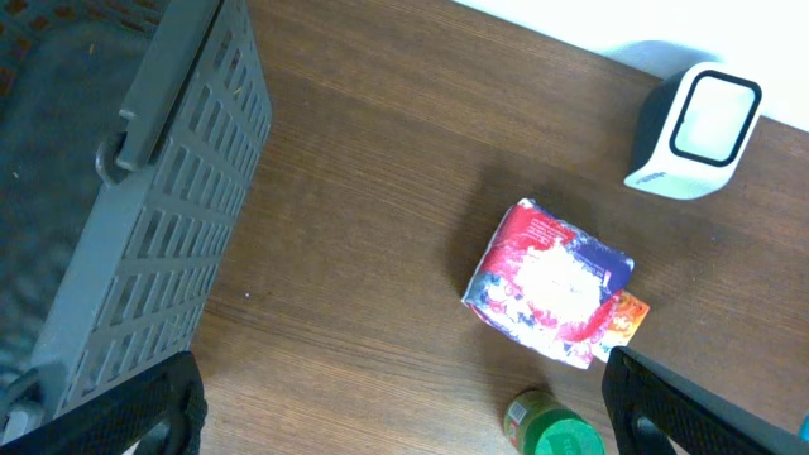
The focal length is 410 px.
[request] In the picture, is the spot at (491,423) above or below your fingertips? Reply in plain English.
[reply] The spot at (491,423) appears below the fingertips in the picture.
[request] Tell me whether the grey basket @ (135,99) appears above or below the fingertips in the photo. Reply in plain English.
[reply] In the photo, the grey basket @ (135,99) is above the fingertips.
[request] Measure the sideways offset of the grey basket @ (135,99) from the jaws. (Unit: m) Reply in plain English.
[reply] The lateral offset of the grey basket @ (135,99) from the gripper fingertips is 0.112 meters to the left.
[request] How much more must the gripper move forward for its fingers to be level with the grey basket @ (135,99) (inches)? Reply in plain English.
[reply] The gripper's remaining advance to be level with the grey basket @ (135,99) is 4.1 inches.
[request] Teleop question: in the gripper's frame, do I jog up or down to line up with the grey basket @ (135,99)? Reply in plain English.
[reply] In the gripper frame, the vertical direction toward the grey basket @ (135,99) is up.
